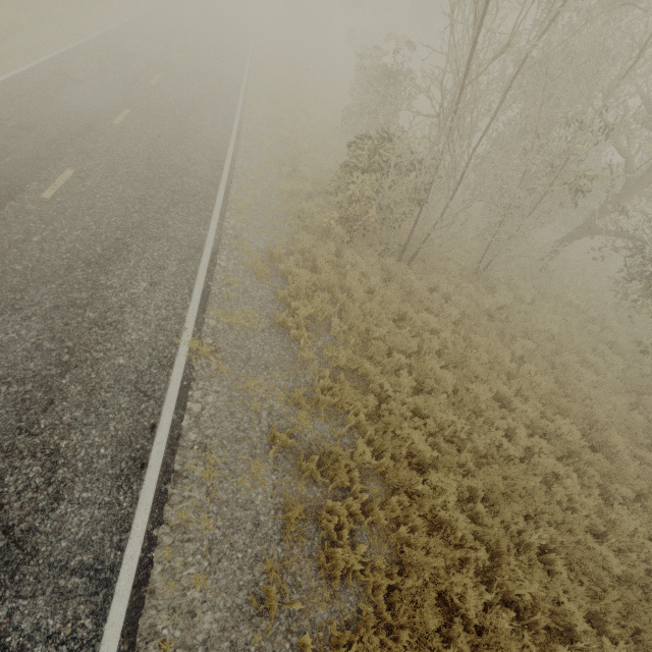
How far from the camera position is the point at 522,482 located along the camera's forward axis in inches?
249

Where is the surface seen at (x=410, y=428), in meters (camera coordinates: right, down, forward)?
(1.74, 2.12, 6.74)

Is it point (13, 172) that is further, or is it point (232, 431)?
point (13, 172)

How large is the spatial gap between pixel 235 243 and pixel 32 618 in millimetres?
7568

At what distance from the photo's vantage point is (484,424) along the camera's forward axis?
7332mm

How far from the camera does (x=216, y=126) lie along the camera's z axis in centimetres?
1341

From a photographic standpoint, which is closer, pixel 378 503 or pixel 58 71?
pixel 378 503

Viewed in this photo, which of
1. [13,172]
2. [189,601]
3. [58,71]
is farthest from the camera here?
[58,71]

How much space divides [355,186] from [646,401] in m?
10.9

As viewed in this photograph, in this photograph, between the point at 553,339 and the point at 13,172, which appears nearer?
the point at 13,172

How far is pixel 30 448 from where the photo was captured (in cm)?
435

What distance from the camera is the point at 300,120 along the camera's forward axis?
16984 millimetres

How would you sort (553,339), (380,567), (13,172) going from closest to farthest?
(380,567) → (13,172) → (553,339)

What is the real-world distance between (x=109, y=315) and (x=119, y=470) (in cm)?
291

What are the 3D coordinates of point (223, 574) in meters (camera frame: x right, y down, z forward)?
(-1.36, 3.29, 4.32)

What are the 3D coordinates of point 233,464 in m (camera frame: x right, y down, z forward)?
(-1.49, 2.23, 5.27)

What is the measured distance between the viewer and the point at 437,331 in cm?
937

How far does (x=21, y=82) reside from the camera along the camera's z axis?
10.8 m

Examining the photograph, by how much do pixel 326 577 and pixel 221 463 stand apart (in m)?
2.25

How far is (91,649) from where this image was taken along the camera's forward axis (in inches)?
136

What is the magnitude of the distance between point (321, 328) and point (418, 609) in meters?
5.34

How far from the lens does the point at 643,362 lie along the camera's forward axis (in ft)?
38.2

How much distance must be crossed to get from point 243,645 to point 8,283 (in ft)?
22.3
